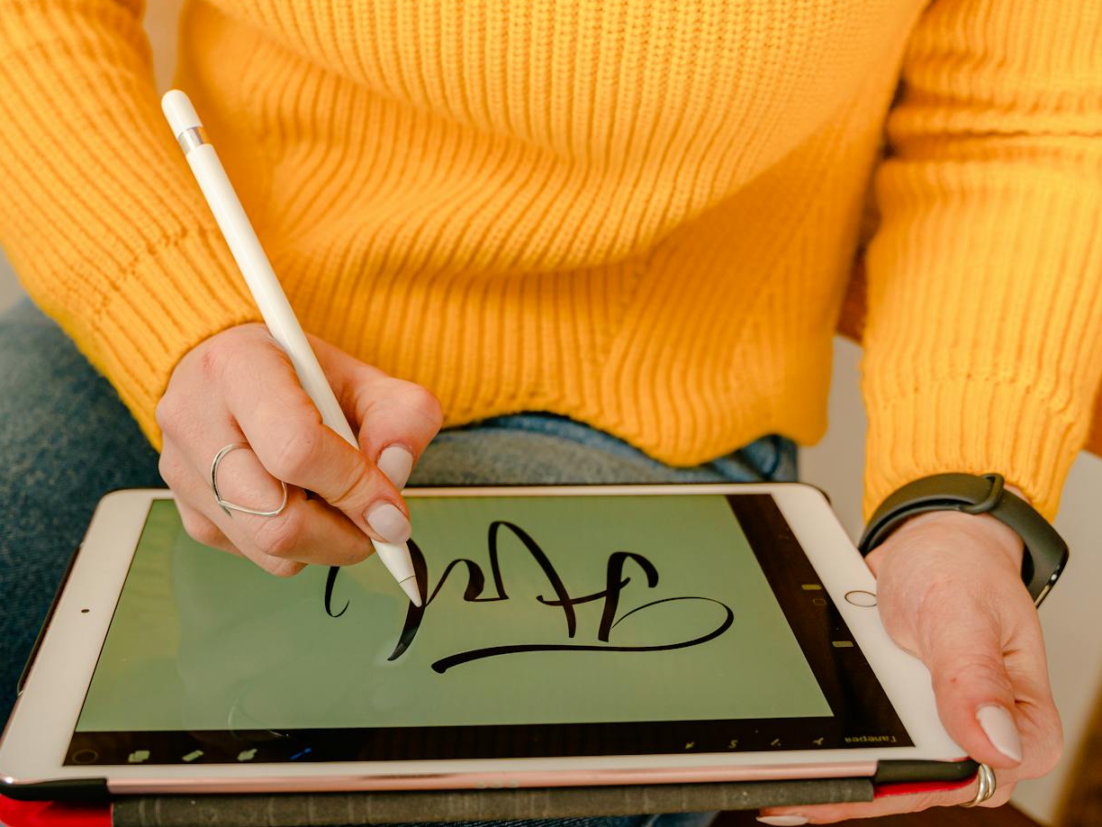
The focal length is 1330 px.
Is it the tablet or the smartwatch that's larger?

tablet

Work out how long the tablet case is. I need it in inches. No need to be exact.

10

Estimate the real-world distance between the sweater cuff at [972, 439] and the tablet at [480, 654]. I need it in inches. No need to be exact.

8

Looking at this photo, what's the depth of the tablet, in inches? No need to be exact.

15

